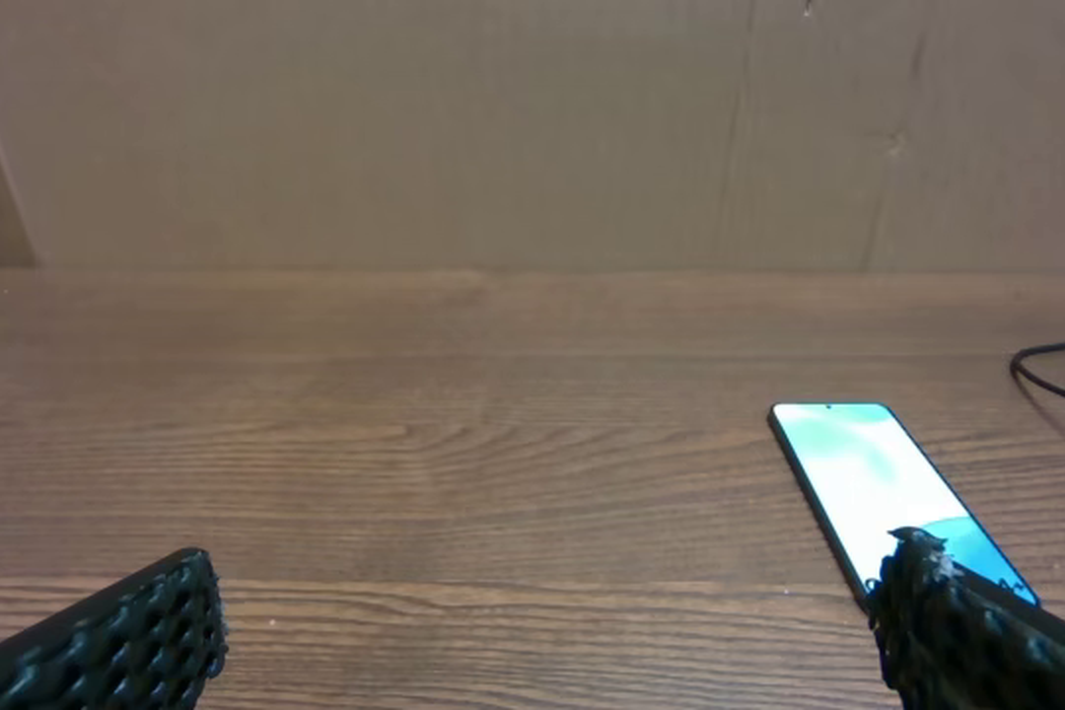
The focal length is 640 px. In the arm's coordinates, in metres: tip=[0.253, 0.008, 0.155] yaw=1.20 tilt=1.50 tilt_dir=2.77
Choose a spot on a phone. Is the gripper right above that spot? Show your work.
Phone: at (894, 490)
Spot straight below the gripper: below the image
Gap right in the image ≈ 0.196 m
Gap up in the image ≈ 0.192 m
Image right, in the arm's axes = (cos(yaw), sin(yaw)) = (cos(1.20), sin(1.20)) = (0.362, 0.932)
Image up, in the arm's axes = (-sin(yaw), cos(yaw)) = (-0.932, 0.362)
Move = gap right * image right + gap up * image up = 0.196 * (0.362, 0.932) + 0.192 * (-0.932, 0.362) = (-0.108, 0.252) m
New position = tip + move = (0.253, 0.008) + (-0.108, 0.252) = (0.145, 0.260) m
Distance to move = sqrt((-0.108)^2 + 0.252^2) = 0.274 m
Lined up (within 0.02 m)? 0.274 >= 0.02, so no
